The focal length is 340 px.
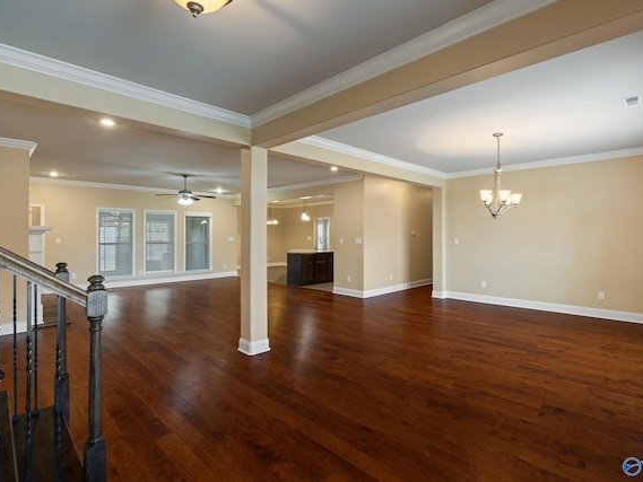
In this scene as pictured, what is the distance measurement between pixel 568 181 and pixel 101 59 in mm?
6702

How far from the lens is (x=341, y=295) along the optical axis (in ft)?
25.2

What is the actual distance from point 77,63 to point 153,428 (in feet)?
9.22

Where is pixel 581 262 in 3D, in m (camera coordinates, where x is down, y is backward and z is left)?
(0.36, -5.56, -4.39)

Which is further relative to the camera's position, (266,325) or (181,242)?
(181,242)

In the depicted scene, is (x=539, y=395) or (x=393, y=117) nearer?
(x=539, y=395)

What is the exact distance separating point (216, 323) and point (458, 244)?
5.10m

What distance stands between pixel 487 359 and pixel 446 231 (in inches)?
158

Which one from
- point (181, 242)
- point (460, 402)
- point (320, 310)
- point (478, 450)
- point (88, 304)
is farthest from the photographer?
point (181, 242)

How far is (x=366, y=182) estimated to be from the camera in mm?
7321

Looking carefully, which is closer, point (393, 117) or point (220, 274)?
point (393, 117)

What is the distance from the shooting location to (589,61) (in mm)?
2559

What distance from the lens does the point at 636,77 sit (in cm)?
280

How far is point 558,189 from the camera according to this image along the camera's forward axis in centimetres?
579

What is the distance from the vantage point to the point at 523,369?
3.44 m

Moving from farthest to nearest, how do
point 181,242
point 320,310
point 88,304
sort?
point 181,242 > point 320,310 > point 88,304

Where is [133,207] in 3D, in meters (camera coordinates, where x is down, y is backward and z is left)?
(-0.90, -9.09, 5.00)

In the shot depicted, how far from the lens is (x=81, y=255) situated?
827 centimetres

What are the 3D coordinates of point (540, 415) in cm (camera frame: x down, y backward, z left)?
(137, -258, -171)

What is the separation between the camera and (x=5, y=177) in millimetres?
4815

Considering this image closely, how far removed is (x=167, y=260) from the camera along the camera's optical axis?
32.1 ft

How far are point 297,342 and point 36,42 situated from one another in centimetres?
373

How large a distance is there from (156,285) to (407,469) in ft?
28.8
